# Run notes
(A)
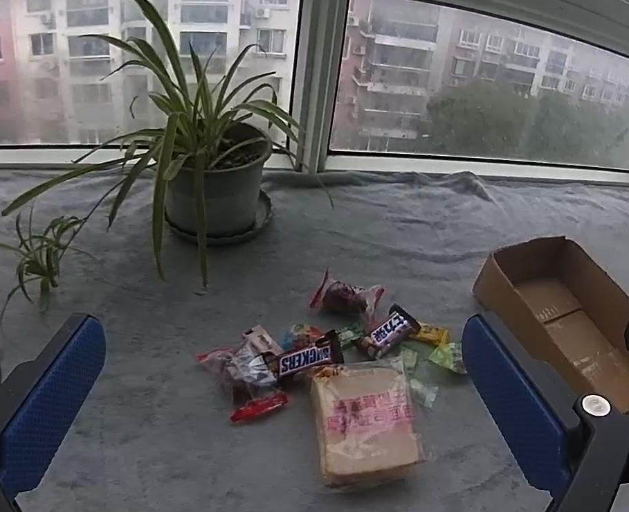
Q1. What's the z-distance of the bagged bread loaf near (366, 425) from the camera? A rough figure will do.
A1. around 34 centimetres

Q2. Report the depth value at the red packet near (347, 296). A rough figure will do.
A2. around 46 centimetres

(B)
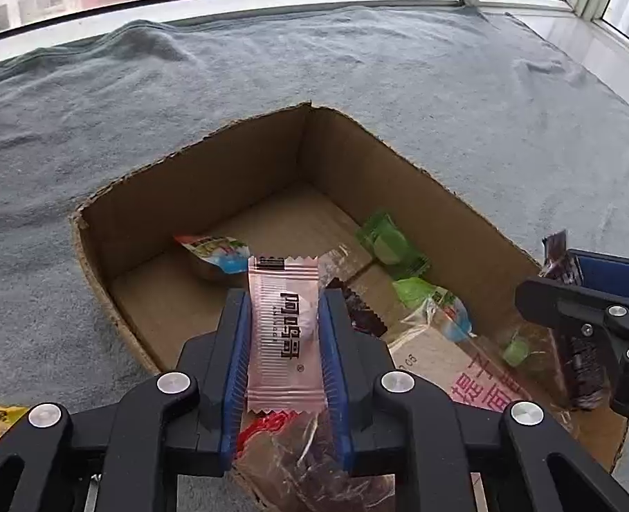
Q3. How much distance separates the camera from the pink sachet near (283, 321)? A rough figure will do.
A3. around 12 centimetres

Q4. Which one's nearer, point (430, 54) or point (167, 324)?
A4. point (167, 324)

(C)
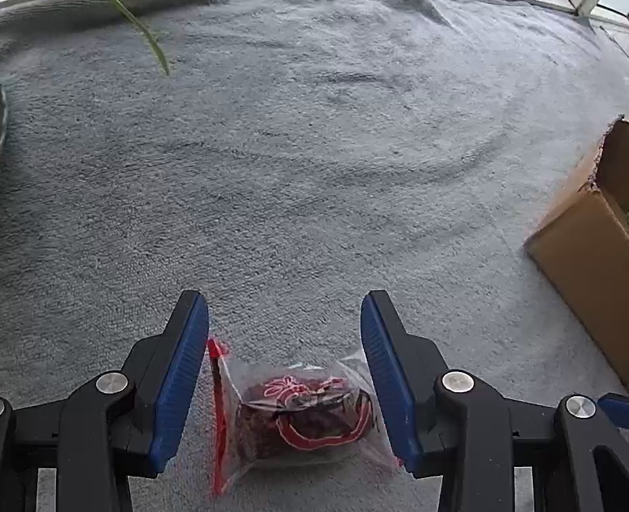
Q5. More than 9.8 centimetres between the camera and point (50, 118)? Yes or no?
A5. yes

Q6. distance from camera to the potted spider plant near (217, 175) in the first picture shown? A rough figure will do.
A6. around 46 centimetres

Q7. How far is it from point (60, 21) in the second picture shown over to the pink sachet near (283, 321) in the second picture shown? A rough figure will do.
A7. around 43 centimetres

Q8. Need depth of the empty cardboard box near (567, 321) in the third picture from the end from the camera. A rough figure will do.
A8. around 49 centimetres

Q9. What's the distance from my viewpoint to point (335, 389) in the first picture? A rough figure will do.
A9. around 36 centimetres

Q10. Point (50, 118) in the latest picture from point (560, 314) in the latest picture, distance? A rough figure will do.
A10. around 31 centimetres

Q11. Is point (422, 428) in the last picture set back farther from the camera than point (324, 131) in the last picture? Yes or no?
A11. no

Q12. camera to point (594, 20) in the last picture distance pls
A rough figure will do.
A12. around 72 centimetres

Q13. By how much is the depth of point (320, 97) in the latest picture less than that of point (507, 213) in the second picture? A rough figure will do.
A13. 8 centimetres

